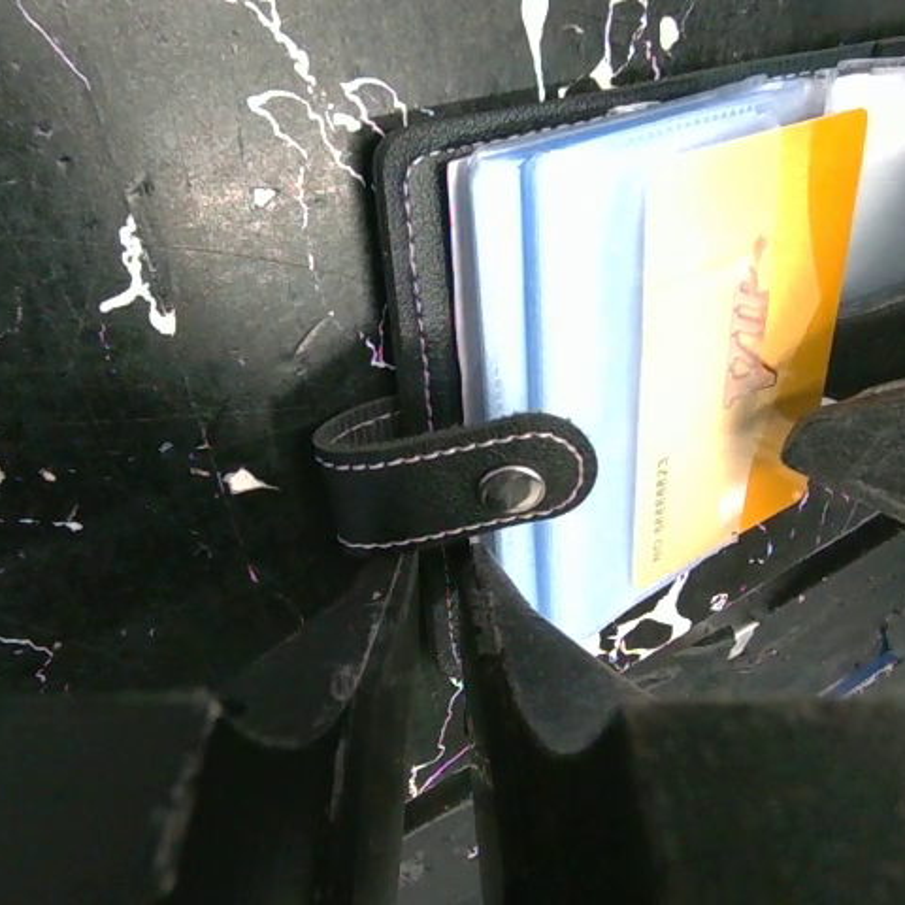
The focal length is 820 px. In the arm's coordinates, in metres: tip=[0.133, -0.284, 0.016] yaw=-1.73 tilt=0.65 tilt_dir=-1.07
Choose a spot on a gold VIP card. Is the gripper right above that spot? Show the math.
Gold VIP card: pixel (751, 197)
Spot straight below the gripper: (432, 557)
Offset right in the image: about 0.056 m
Offset up in the image: about 0.061 m
Image right, in the arm's axes = (cos(yaw), sin(yaw)) = (cos(-1.73), sin(-1.73)) = (-0.159, -0.987)
Image up, in the arm's axes = (-sin(yaw), cos(yaw)) = (0.987, -0.159)
Move = offset right * image right + offset up * image up = 0.056 * (-0.159, -0.987) + 0.061 * (0.987, -0.159) = (0.051, -0.065) m
Target = tip + move = (0.133, -0.284) + (0.051, -0.065) = (0.184, -0.349) m
Distance to move = sqrt(0.051^2 + (-0.065)^2) = 0.083 m
Lined up (within 0.02 m)? 0.083 >= 0.02, so no
